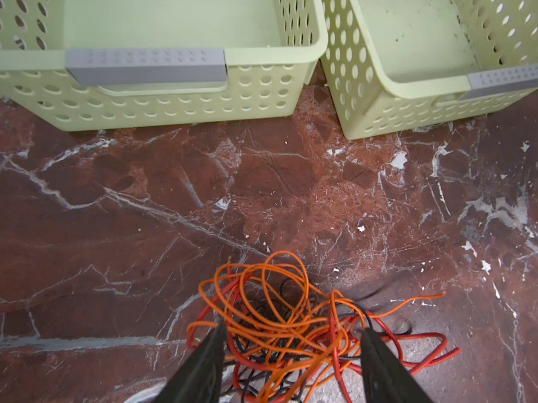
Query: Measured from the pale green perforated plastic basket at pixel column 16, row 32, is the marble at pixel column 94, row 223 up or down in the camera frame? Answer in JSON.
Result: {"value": "down"}
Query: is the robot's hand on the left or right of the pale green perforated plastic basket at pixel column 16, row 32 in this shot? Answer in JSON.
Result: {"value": "right"}
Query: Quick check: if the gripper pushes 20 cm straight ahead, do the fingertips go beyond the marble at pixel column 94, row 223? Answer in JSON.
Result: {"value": true}
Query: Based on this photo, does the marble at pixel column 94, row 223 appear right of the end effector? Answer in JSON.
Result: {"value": false}
